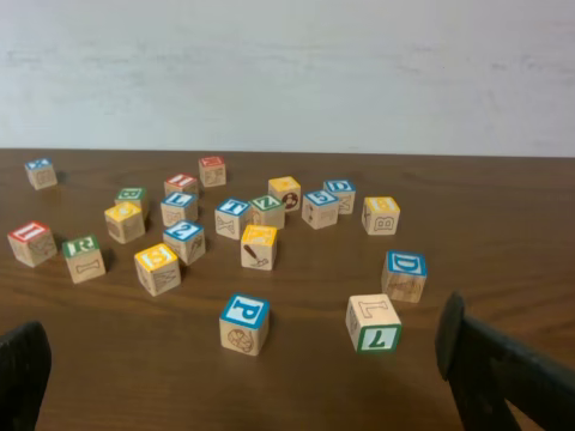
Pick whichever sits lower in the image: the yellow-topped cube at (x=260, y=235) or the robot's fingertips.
the robot's fingertips
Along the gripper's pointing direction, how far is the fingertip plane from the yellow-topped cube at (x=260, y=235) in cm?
25.7cm
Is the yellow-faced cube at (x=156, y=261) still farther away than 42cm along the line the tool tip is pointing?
no
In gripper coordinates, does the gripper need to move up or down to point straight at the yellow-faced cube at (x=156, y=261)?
down
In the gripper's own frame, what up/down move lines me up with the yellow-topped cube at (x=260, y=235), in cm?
10.1cm down
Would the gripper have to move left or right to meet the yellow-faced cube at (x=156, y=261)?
left
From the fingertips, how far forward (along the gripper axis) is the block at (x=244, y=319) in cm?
15.5cm
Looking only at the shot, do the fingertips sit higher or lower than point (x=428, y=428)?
higher
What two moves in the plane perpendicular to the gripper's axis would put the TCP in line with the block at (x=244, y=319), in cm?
0.3cm right; 11.7cm down
